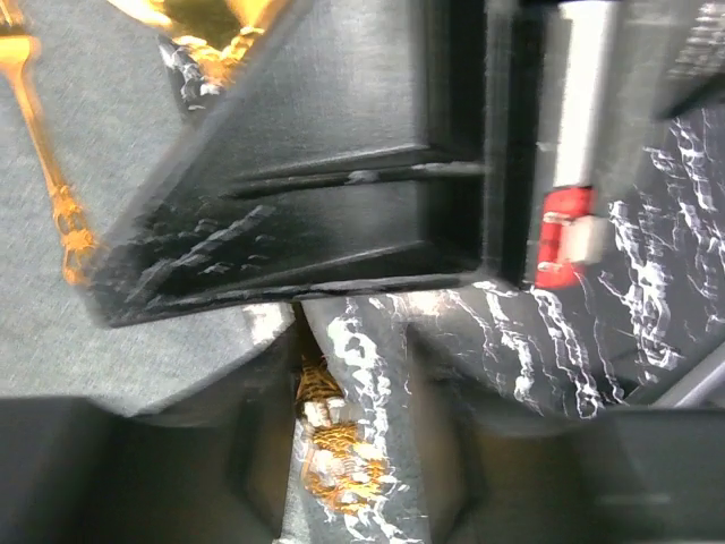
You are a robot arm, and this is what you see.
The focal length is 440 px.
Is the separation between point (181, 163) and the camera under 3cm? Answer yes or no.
No

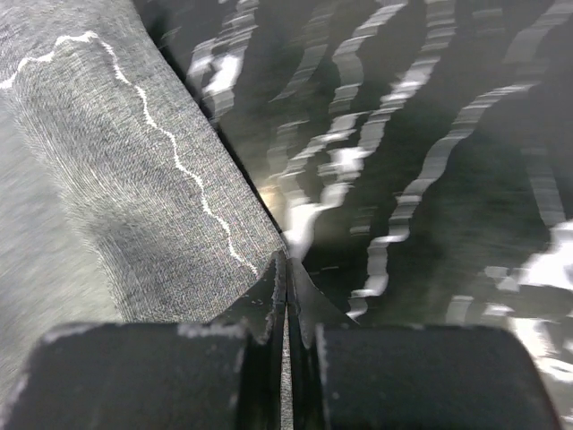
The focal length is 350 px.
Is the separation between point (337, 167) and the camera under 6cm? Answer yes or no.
No

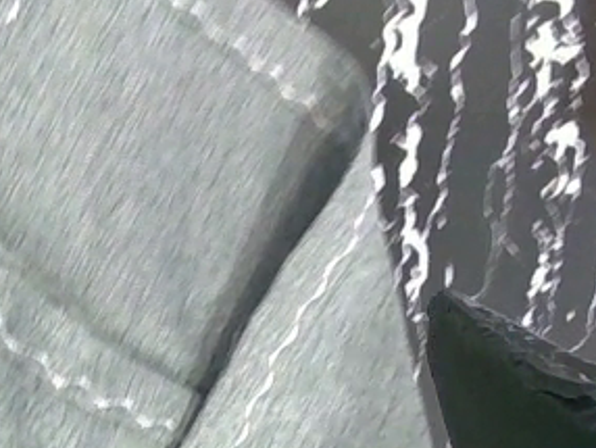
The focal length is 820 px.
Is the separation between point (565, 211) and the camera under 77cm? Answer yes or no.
Yes

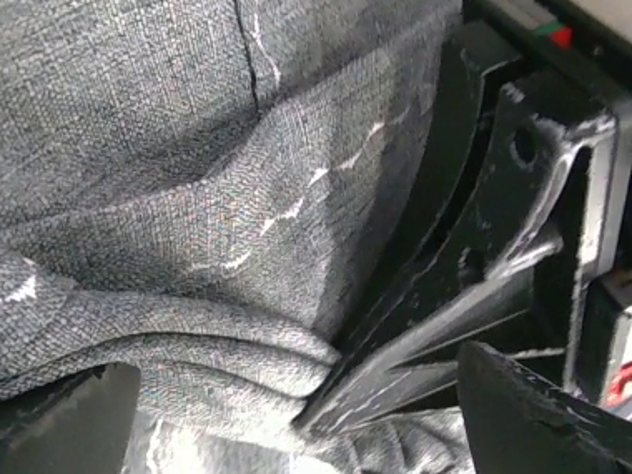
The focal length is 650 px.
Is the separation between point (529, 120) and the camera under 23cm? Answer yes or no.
Yes

